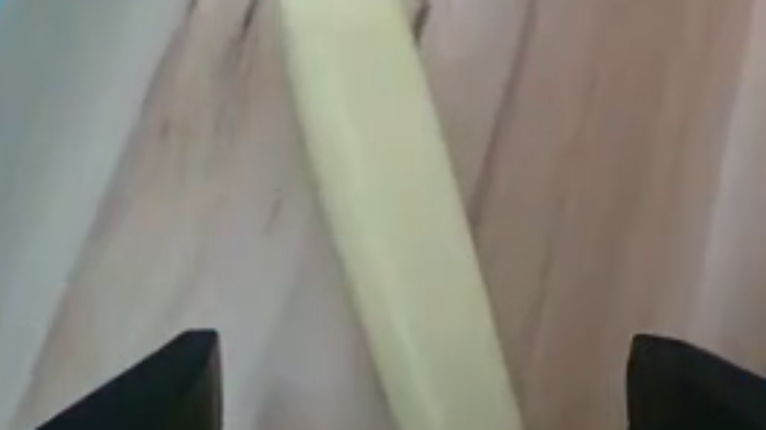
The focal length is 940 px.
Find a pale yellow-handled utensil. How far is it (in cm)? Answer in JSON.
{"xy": [358, 79], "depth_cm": 13.5}
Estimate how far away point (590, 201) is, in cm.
13.3
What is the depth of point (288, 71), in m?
0.141
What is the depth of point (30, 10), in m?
0.148
